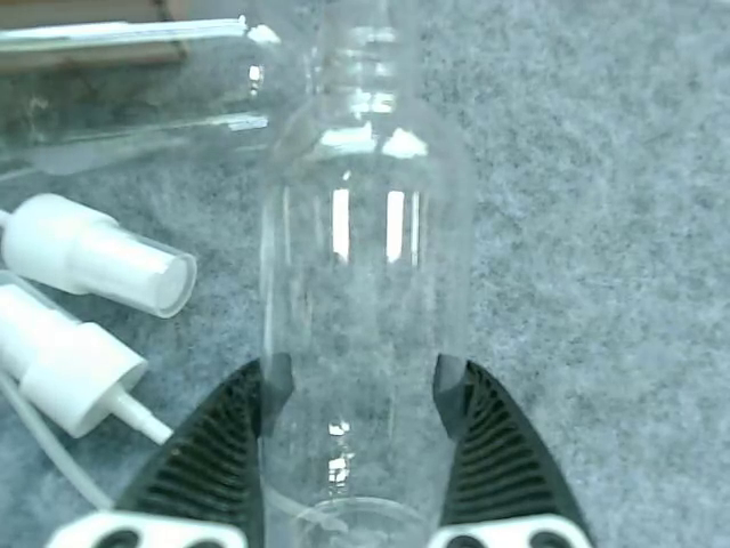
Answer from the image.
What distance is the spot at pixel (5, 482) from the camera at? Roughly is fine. 126 mm
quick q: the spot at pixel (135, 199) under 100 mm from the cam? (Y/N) N
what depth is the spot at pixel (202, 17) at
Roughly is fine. 163 mm
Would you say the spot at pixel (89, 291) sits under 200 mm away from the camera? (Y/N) Y
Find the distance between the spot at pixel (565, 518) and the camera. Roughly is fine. 88 mm
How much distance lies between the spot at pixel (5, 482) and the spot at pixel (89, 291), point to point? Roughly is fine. 52 mm
